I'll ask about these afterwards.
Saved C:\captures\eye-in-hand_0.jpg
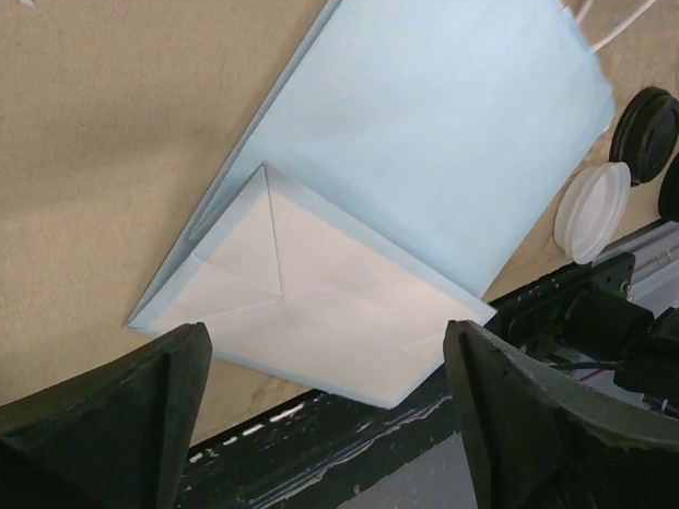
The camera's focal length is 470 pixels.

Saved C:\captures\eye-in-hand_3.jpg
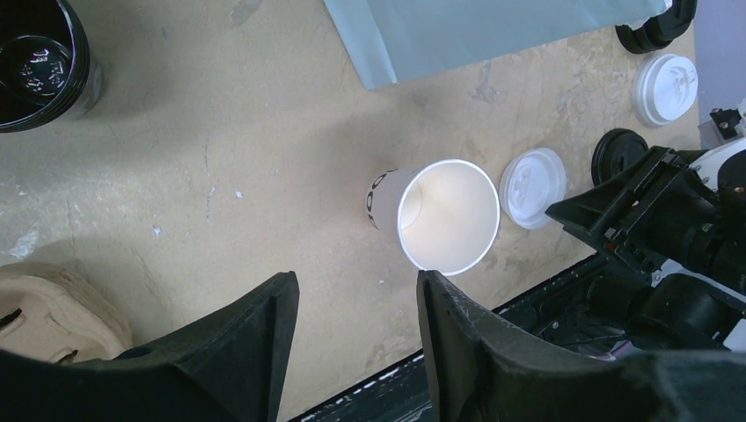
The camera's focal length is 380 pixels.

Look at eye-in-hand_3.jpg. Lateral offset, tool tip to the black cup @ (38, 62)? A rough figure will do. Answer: left: 0.22 m
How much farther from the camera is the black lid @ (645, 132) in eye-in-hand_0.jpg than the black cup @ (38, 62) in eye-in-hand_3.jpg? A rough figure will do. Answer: 0.15 m
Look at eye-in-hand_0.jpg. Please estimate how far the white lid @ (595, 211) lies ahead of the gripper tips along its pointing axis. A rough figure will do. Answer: 0.21 m
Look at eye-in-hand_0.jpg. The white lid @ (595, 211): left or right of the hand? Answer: right
